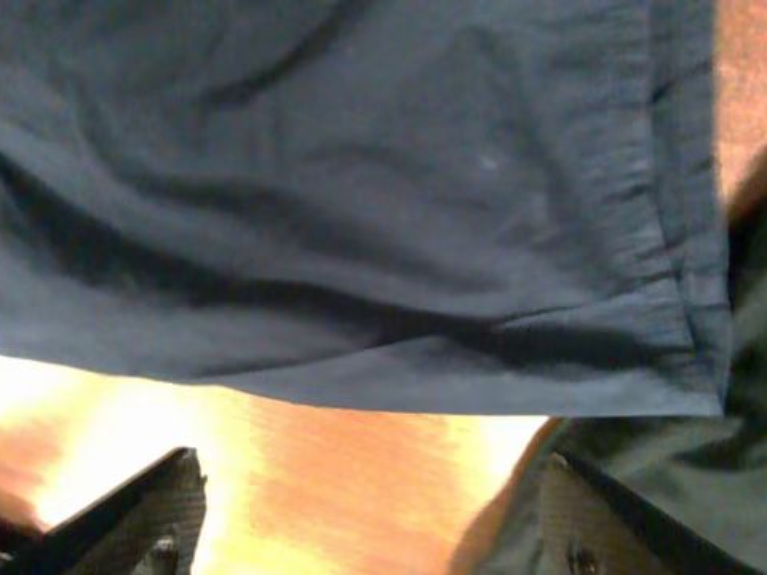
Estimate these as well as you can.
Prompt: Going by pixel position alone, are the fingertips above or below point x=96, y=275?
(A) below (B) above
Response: (A)

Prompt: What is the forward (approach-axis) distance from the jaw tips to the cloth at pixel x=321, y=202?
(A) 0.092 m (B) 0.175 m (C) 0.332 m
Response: (B)

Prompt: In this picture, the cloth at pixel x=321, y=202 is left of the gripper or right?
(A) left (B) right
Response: (A)

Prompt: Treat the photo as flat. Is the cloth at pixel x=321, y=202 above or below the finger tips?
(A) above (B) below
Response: (A)

